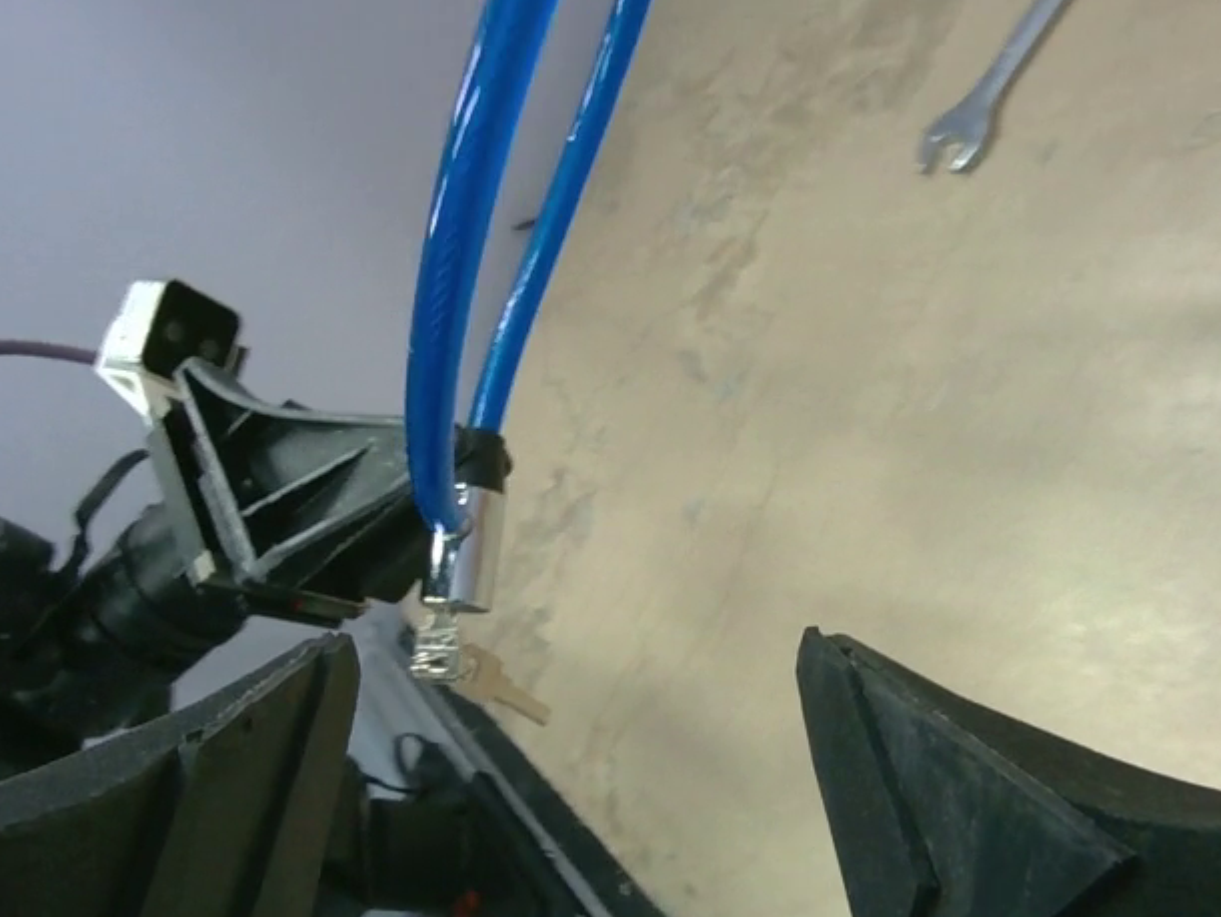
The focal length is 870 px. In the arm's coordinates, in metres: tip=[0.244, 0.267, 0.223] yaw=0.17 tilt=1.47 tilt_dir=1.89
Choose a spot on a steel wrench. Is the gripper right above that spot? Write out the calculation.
Steel wrench: pixel (959, 131)
Where the gripper would land: (1177, 789)
Error right in the image ≈ 0.012 m, ignoring height (the point only appears left of the landing spot because of the viewpoint)
Error up in the image ≈ 0.282 m
Image right, in the arm's axes = (cos(yaw), sin(yaw)) = (cos(0.17), sin(0.17)) = (0.986, 0.169)
Image up, in the arm's axes = (-sin(yaw), cos(yaw)) = (-0.169, 0.986)
Move = error right × image right + error up × image up = 0.012 × (0.986, 0.169) + 0.282 × (-0.169, 0.986) = (-0.036, 0.280) m
Target = tip + move = (0.244, 0.267) + (-0.036, 0.280) = (0.208, 0.547) m
Length of the move = √((-0.036)² + 0.280²) = 0.282 m
Lined up (within 0.02 m)? 0.282 ≥ 0.02, so no
